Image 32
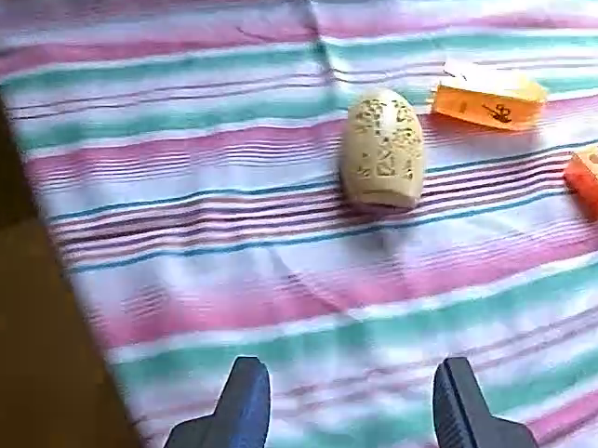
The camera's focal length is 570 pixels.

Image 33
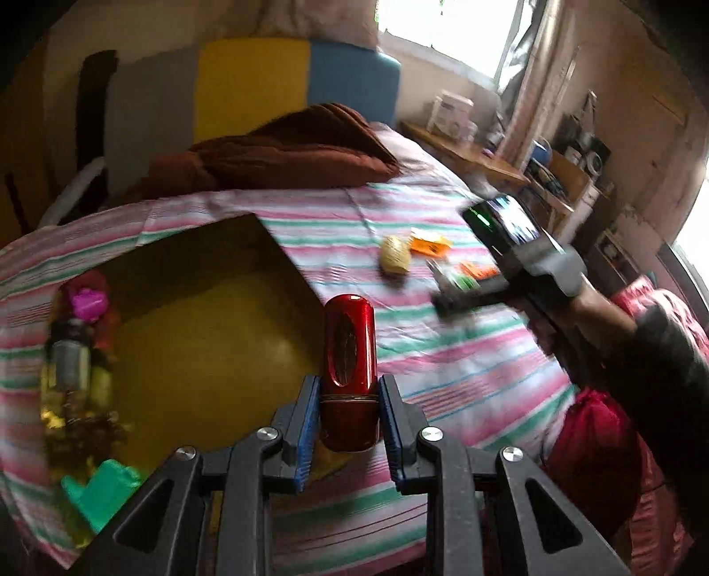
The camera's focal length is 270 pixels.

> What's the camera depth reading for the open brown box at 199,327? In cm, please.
25 cm.
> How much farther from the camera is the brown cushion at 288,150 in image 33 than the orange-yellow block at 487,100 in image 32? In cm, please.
13 cm.
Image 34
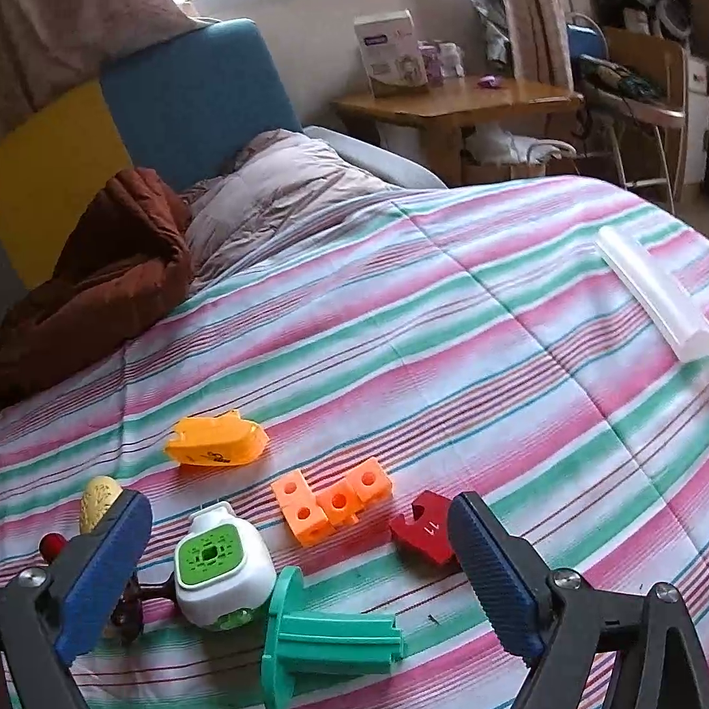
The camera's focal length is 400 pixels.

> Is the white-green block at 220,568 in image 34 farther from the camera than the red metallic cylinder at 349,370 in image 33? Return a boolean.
True
